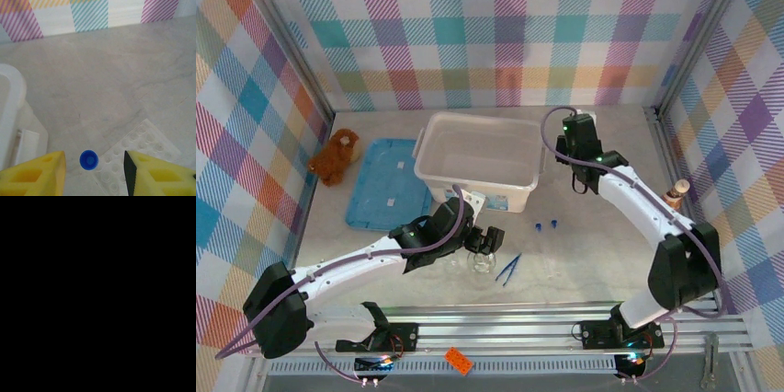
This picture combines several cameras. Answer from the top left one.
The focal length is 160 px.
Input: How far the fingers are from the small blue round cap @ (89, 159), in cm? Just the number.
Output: 4.2
